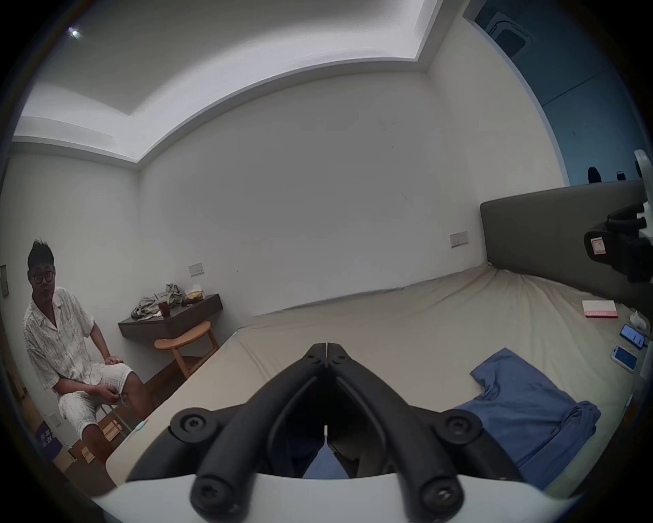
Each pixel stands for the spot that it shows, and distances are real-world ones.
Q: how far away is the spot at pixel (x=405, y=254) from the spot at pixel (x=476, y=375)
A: My estimate is 103.9 centimetres.
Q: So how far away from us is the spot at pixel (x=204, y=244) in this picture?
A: The camera is 144.5 centimetres from the spot at pixel (x=204, y=244).
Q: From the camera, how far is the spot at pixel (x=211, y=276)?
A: Somewhere near 147.9 centimetres.
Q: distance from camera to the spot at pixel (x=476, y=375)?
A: I'd estimate 38.6 centimetres.
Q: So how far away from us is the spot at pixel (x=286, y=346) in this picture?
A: I'd say 89.7 centimetres.
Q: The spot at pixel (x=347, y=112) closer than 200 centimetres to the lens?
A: yes
